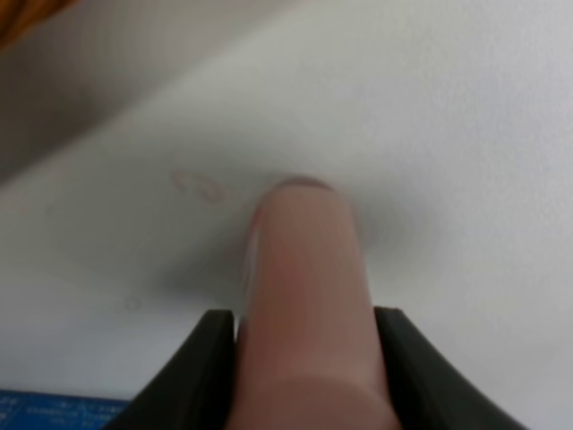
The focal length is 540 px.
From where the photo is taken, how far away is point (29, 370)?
0.284ft

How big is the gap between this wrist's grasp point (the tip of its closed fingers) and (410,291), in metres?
0.06

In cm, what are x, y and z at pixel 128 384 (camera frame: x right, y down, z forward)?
(-5.7, 6.0, 19.8)

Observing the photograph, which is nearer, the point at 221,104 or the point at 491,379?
the point at 221,104

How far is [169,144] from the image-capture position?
0.16 metres

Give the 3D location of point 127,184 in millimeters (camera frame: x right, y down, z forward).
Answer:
(-48, -10, 166)

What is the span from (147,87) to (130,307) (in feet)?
0.25

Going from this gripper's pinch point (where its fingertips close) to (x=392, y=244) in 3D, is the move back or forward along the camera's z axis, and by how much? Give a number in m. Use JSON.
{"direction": "forward", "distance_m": 0.043}

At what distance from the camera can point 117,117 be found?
158 mm

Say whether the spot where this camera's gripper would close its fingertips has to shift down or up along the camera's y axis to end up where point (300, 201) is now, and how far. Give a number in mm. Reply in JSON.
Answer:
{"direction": "up", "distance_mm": 35}

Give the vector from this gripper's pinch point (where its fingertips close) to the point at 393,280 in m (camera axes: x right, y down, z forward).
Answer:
(0.029, -0.011, 0.047)

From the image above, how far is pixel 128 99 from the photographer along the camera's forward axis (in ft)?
0.51

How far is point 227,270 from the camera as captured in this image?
0.17m

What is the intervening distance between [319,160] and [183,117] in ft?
0.13

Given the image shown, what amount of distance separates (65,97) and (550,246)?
14.6cm

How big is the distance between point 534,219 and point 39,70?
147mm

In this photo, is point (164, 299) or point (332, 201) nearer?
point (332, 201)

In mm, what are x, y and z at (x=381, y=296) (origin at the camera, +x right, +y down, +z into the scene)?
(31, 25, 170)

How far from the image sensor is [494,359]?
0.17 meters

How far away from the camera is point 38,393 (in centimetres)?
8.3

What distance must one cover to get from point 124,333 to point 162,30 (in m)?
0.10

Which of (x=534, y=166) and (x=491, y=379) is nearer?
(x=534, y=166)

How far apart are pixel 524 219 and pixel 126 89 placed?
0.389 ft

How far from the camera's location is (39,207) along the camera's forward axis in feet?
0.57

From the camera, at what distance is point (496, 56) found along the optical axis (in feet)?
0.46
